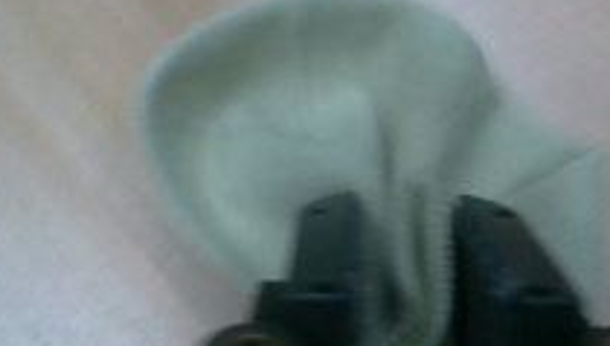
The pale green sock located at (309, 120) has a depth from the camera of 4 inches.
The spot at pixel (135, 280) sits 5 inches from the camera.
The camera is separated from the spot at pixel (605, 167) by 5 inches.
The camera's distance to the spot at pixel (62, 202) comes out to 5 inches.
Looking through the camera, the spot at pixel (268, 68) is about 4 inches away.
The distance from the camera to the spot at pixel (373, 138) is 4 inches.
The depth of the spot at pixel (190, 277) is 4 inches.
